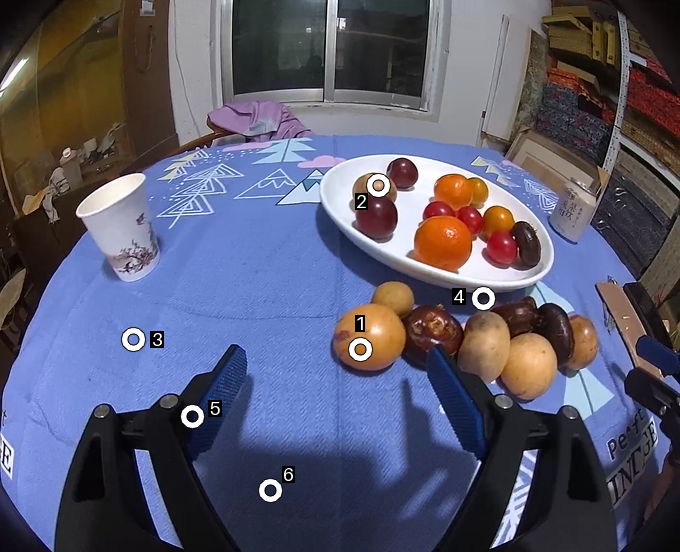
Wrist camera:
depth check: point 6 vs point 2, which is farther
Point 2 is more distant.
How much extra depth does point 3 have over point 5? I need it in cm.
by 8.3 cm
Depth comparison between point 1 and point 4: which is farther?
That would be point 4.
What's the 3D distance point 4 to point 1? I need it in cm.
It's about 12.6 cm.
